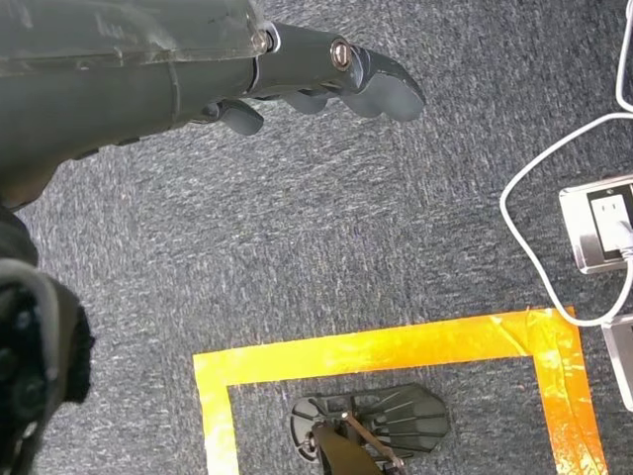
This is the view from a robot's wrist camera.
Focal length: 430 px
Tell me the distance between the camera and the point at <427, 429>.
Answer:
Roughly 21.9 inches
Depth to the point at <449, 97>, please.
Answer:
Roughly 22.5 inches
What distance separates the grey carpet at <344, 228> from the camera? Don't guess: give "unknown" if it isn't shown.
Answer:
Roughly 24.0 inches
